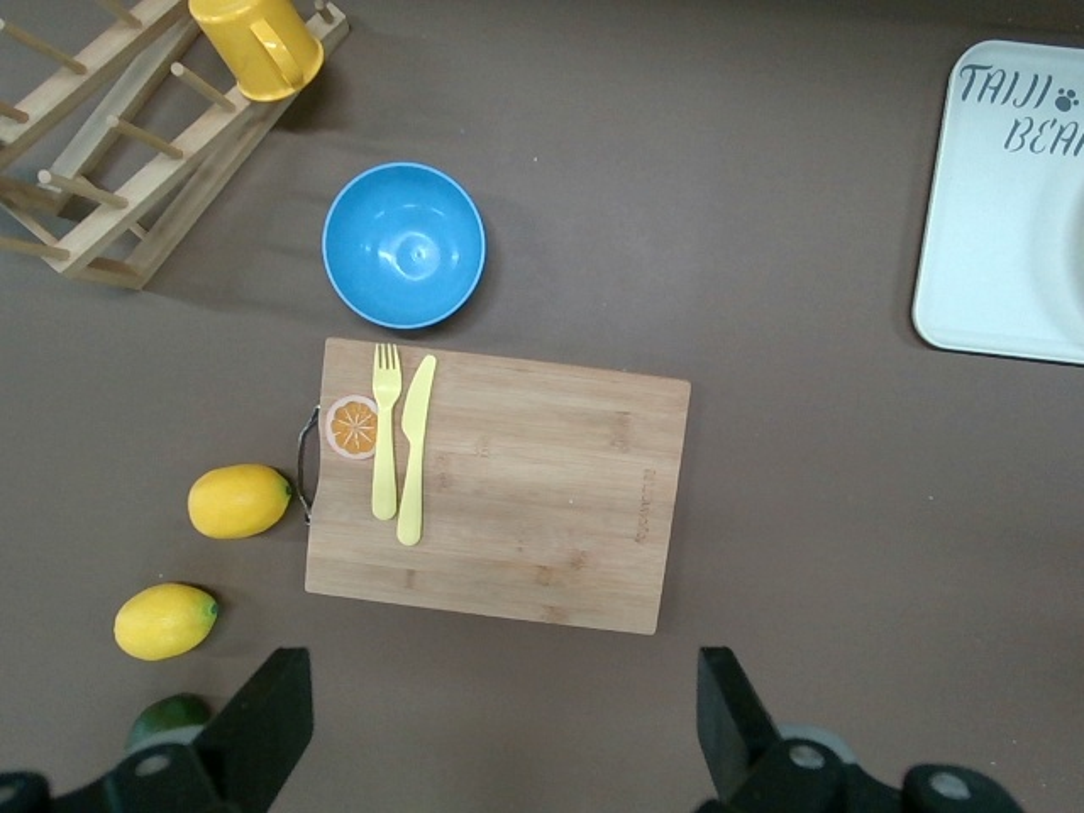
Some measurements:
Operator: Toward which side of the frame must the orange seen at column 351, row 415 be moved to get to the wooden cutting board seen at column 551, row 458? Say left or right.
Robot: Right
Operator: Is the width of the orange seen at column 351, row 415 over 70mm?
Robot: No
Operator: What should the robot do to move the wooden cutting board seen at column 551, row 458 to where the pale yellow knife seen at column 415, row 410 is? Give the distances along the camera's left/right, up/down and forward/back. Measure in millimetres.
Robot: 120mm left, 42mm up, 4mm back
